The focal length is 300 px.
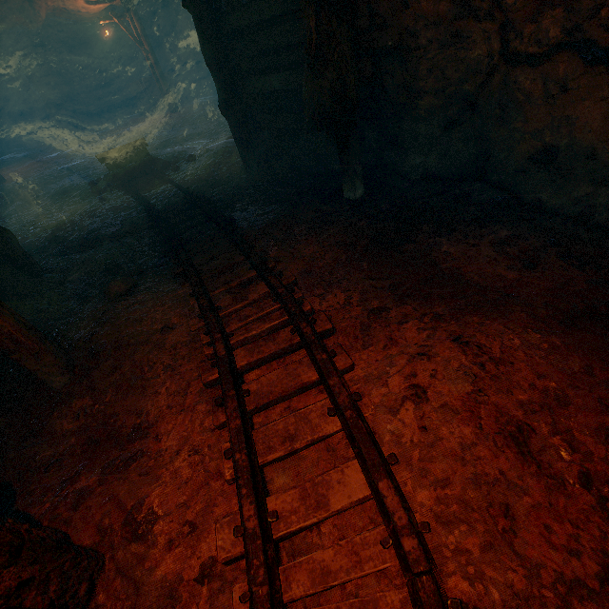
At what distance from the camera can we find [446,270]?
3020 mm

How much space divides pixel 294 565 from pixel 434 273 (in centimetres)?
258

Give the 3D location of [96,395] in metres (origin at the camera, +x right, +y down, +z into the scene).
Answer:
(-1.86, 0.81, 2.72)

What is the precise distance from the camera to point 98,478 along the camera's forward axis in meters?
2.11

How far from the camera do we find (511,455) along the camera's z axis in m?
1.63

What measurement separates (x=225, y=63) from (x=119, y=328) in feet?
15.2

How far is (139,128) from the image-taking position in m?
15.0

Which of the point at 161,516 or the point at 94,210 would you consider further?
the point at 94,210

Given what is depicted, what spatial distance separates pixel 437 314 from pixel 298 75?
3914 millimetres

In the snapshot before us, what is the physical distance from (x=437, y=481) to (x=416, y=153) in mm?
4113

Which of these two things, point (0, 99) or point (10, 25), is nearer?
point (10, 25)

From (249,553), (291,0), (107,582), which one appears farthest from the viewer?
(291,0)

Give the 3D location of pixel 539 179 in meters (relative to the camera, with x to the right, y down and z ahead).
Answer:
(2.49, -1.33, 3.24)

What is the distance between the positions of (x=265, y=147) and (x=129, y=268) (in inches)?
127

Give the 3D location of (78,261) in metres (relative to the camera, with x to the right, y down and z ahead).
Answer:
(-3.56, -0.68, 4.80)

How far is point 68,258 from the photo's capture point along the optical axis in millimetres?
4902

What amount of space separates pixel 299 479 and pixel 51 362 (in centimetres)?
250

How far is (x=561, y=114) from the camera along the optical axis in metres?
2.84

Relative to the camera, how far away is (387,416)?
1.92 metres

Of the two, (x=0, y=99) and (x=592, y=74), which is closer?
(x=592, y=74)

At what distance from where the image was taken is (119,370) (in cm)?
282

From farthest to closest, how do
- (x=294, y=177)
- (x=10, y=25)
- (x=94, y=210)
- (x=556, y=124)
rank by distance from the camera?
(x=10, y=25) → (x=94, y=210) → (x=294, y=177) → (x=556, y=124)

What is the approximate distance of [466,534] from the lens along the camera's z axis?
1.44m
